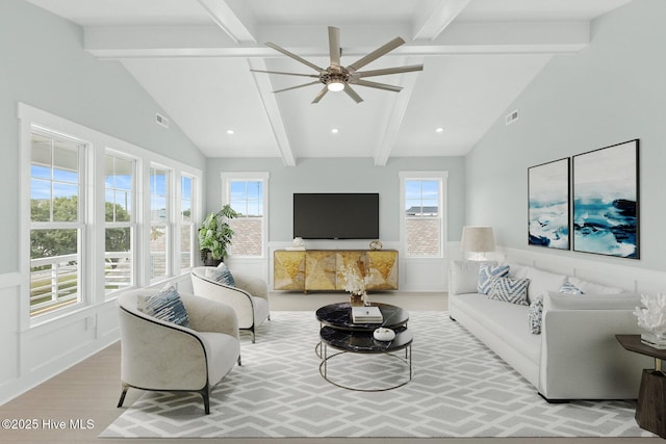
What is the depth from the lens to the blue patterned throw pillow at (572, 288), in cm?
342.9
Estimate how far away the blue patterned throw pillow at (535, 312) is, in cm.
316.4
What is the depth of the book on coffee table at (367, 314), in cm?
341.4
